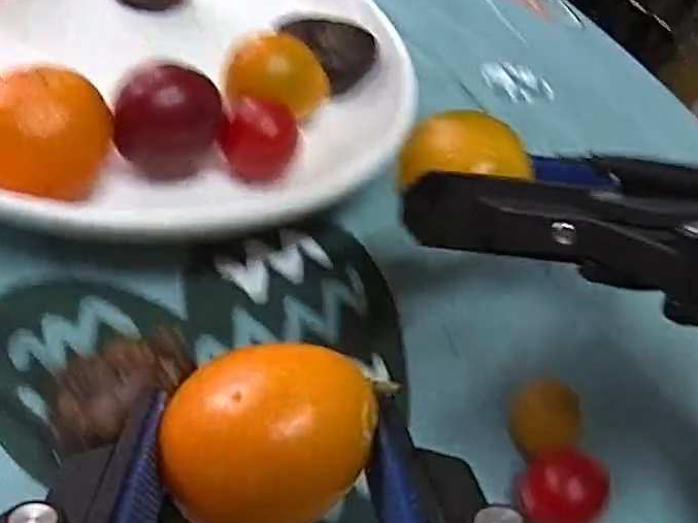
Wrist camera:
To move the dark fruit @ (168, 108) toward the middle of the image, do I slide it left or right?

right

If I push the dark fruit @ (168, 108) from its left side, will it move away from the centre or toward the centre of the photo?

toward the centre

